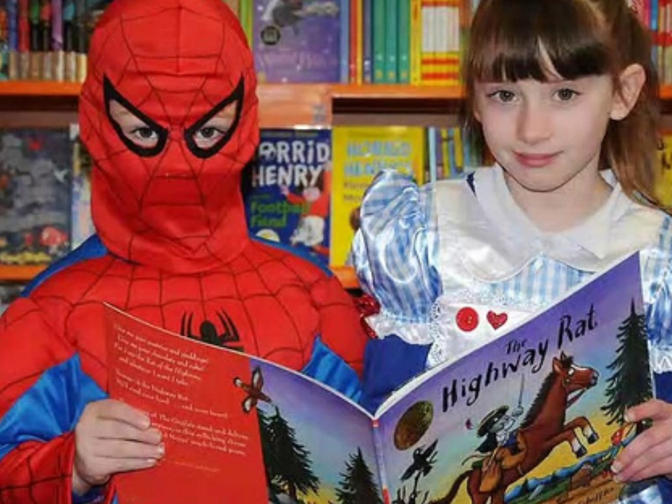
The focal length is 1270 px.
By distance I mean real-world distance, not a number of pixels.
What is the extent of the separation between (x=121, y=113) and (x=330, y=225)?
94 centimetres

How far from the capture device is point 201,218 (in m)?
1.53

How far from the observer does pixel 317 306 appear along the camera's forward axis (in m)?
1.56

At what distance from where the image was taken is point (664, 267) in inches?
55.0

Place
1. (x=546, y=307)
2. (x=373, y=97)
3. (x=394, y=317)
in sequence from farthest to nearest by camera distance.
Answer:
(x=373, y=97) > (x=394, y=317) > (x=546, y=307)

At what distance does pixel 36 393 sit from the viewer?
1467 millimetres

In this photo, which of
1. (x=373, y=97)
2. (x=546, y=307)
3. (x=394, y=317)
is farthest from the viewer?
(x=373, y=97)

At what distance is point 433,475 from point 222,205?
477mm

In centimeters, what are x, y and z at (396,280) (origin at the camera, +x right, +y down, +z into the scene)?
(7, 3, 142)

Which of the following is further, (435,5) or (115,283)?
(435,5)

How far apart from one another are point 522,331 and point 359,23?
1292 mm

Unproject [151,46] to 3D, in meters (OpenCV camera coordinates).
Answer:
(-0.21, -0.24, 1.48)

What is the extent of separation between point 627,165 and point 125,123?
595 millimetres

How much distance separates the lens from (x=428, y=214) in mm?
1456

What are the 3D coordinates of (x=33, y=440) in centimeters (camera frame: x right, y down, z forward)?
(-34, 21, 145)

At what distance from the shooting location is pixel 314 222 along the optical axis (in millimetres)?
2371

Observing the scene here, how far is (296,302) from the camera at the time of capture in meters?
1.54

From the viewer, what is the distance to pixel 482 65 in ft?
4.49

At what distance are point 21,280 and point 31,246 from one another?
0.22 feet

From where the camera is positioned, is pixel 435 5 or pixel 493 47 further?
pixel 435 5

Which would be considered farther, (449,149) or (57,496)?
(449,149)

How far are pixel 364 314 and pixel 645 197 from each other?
1.18ft

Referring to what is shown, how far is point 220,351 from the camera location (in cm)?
126
